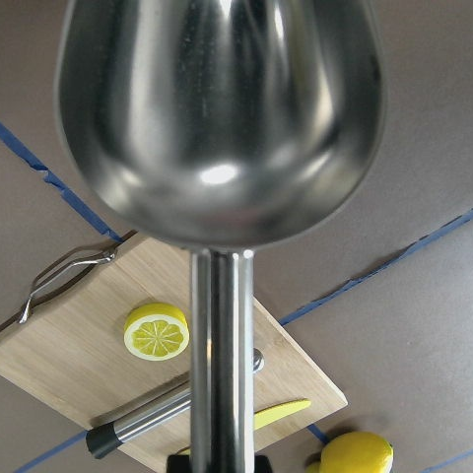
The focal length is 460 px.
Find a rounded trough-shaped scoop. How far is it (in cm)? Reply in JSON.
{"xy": [221, 118], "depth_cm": 11.2}
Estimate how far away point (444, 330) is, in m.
0.493
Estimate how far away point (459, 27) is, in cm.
32.2
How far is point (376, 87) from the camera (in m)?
0.142
